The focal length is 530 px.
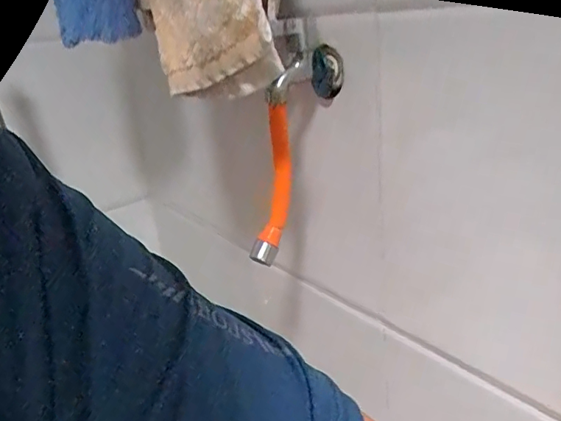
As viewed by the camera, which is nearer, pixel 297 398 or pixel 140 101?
pixel 297 398

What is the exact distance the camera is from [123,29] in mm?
536

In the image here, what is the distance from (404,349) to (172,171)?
46.6 cm

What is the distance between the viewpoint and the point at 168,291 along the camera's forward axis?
21.7 cm

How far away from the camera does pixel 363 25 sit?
437 millimetres

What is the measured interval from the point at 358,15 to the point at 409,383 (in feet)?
1.129

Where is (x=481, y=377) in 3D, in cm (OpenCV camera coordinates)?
(16.8, 13.9, 44.0)

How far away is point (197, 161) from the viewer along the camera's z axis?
2.490 feet

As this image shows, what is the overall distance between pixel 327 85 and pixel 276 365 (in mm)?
311

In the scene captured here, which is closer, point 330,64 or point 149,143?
point 330,64

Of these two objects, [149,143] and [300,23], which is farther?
[149,143]

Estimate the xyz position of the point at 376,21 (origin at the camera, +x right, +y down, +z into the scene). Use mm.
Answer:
(72, -142, 396)

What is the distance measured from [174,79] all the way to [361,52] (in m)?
0.163

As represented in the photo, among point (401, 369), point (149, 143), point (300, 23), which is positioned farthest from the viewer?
point (149, 143)

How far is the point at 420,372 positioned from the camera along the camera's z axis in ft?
1.633

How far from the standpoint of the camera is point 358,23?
17.57 inches

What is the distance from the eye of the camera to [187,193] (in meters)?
0.795

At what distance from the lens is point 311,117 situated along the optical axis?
51.4 cm

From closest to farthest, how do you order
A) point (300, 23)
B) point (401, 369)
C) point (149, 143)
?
point (300, 23) → point (401, 369) → point (149, 143)

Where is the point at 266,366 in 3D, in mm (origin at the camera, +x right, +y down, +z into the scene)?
(-6, 67, 224)

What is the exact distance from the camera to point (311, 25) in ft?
1.516

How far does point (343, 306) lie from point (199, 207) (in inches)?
11.92

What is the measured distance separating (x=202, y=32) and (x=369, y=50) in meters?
0.151
